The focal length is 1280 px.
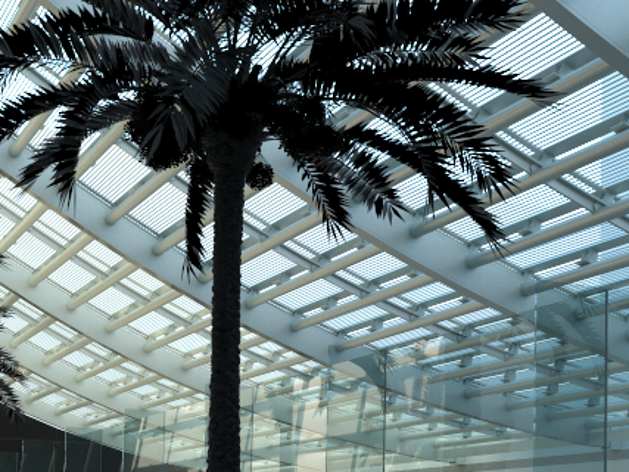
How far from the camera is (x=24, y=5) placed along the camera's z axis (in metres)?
17.4

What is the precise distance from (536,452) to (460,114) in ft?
14.8

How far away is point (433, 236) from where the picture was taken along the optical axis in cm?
1792

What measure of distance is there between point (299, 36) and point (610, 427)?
162 inches

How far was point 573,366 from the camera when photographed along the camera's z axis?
25.0 feet

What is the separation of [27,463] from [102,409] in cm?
1727

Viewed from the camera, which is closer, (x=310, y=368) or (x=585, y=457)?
(x=585, y=457)

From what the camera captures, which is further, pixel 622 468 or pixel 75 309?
pixel 75 309

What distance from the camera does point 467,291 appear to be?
1805cm

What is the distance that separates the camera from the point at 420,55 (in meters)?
11.7

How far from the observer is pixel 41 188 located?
22031 mm

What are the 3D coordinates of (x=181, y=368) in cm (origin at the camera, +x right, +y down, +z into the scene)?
(-298, 295, 2879)

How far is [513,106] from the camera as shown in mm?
14115

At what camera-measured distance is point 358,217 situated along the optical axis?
17489 mm

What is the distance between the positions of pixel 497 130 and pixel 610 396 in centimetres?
721

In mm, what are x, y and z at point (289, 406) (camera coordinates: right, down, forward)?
(-235, 1587, 11963)

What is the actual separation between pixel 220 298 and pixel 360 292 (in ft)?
34.6

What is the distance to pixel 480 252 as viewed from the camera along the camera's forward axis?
17.7 meters

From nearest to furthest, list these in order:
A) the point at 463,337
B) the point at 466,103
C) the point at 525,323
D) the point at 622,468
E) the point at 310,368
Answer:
the point at 622,468 < the point at 525,323 < the point at 463,337 < the point at 466,103 < the point at 310,368

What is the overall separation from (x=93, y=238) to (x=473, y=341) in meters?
14.2

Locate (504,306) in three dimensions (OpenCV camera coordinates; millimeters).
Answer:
(2675, 990, 18184)

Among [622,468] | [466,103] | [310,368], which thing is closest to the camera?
[622,468]
